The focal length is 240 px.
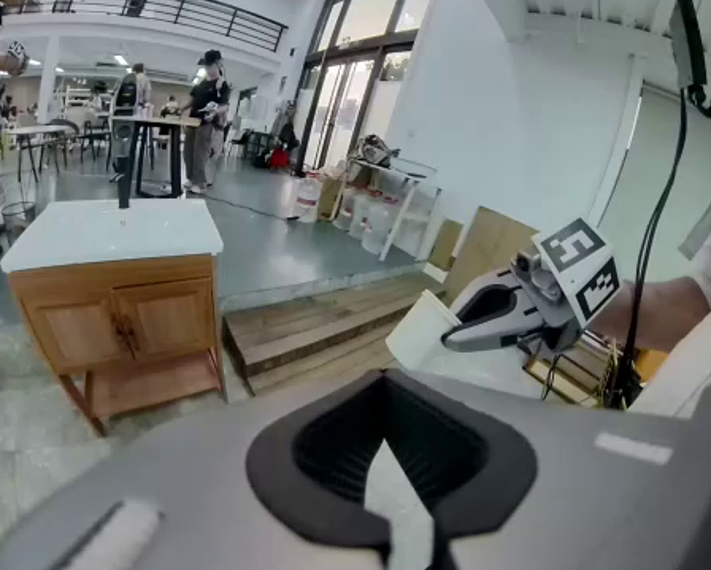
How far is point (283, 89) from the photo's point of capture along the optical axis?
4.258 meters

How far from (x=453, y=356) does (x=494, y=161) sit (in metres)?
2.194

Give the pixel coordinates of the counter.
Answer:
(113, 234)

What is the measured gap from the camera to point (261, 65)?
401.8 centimetres

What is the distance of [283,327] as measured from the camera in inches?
47.97

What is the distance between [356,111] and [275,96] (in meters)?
2.636

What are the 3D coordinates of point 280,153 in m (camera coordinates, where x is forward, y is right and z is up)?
(4.484, -1.632, 2.697)

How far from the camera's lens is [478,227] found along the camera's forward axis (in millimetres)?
1937

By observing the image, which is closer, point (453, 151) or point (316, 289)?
point (316, 289)

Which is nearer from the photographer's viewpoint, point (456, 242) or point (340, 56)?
point (456, 242)

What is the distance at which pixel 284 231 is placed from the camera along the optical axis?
209.9 centimetres

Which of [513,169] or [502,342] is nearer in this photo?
[502,342]

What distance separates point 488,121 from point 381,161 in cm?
108.3

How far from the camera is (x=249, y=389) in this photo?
104.1 centimetres

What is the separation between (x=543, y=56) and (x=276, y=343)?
2972mm

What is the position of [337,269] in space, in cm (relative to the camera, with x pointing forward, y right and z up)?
(173.8, -13.4, 11.4)

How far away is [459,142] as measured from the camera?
1917 millimetres

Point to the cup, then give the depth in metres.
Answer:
(427, 327), 0.263 metres

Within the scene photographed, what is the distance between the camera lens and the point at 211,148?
2169 millimetres
